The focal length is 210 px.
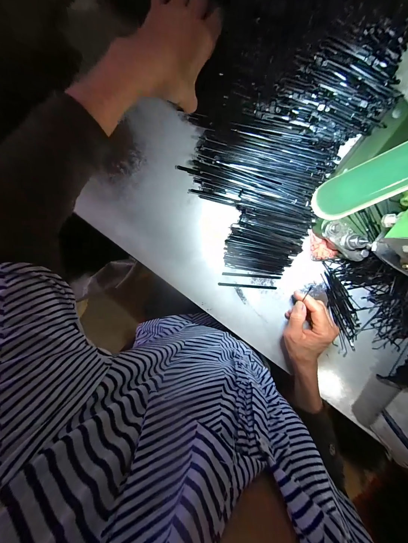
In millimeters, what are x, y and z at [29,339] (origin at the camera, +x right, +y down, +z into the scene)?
(-121, 47, 145)

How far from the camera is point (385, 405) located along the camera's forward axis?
16.29 inches

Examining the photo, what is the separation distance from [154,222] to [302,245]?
0.241 metres

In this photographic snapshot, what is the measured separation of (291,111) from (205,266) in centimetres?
24.7

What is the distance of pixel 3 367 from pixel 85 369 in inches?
2.18

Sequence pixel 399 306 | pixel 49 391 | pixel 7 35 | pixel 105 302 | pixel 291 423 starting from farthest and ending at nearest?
pixel 105 302
pixel 399 306
pixel 7 35
pixel 291 423
pixel 49 391

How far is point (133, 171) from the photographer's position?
1.041ft

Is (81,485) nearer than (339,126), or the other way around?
(81,485)

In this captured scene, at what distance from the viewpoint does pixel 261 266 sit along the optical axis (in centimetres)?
35.0

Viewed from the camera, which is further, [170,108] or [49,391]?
[170,108]

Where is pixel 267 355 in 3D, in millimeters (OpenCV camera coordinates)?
(114, 152, 377)

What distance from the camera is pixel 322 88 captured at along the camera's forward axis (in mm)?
280

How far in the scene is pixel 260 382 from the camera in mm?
272

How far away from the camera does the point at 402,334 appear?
38.8 cm

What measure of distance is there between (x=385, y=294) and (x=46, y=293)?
19.24 inches

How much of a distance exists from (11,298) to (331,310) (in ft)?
1.412

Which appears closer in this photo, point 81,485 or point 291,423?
point 81,485

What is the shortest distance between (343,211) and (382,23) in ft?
1.215

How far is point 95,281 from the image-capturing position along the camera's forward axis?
1.820 ft

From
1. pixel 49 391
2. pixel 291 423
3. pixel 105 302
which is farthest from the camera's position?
pixel 105 302

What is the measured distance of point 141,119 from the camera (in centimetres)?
30.6

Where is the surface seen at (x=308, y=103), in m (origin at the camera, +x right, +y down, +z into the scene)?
(0.139, -0.225, 0.280)

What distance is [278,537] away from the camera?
14.3cm
